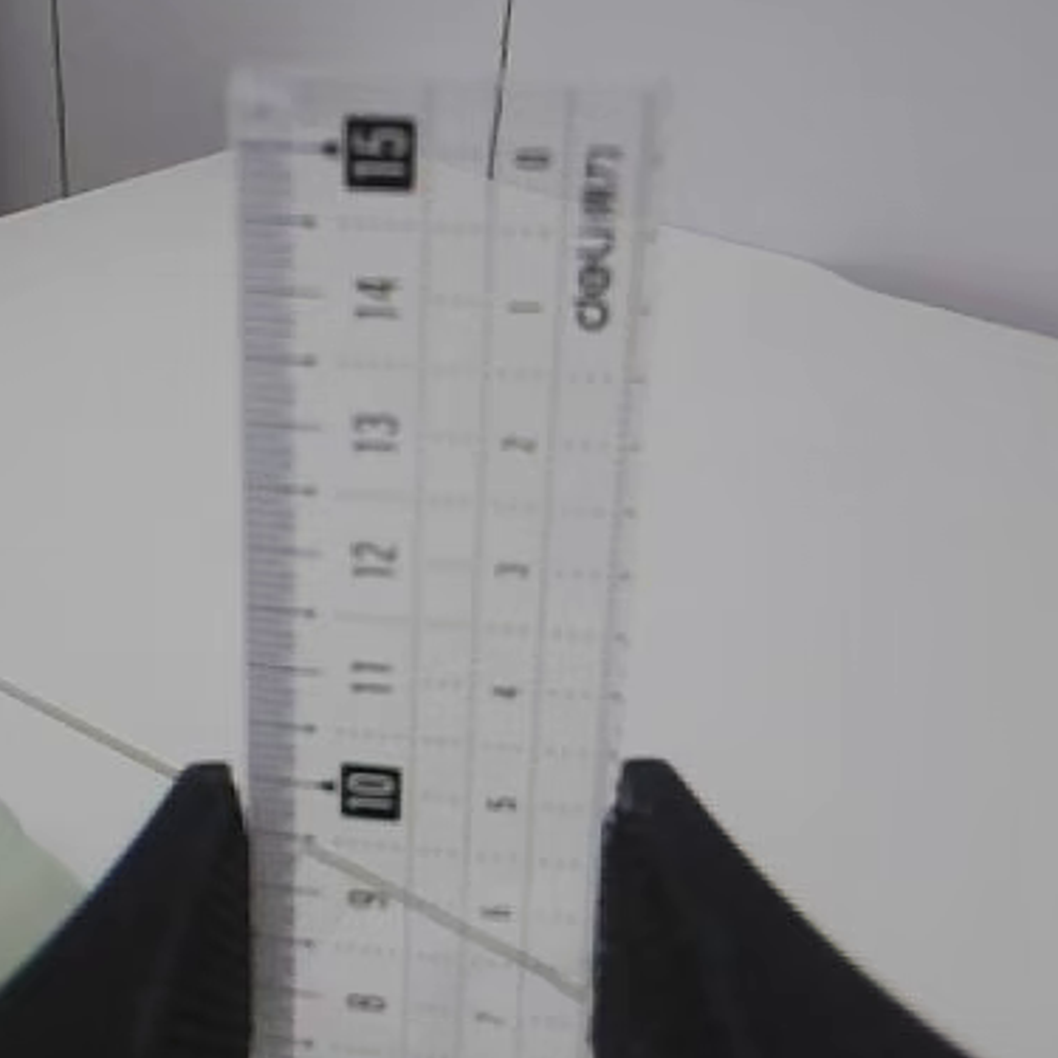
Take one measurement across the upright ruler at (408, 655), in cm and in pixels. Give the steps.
True size ≈ 2.9 cm
Edges: (244, 655), (619, 655)
Size in the image = 619 - 244 = 375 px
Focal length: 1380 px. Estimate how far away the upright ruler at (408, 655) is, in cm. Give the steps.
Depth = focal length · true size / size in the image = 1380 · 2.9 / 375 = 10.7 cm
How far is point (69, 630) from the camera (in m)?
0.473
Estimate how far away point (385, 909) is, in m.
0.112
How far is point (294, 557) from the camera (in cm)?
10.5
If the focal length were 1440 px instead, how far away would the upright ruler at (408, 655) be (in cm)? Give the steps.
Depth = focal length · true size / size in the image = 1440 · 2.9 / 375 = 11.1 cm
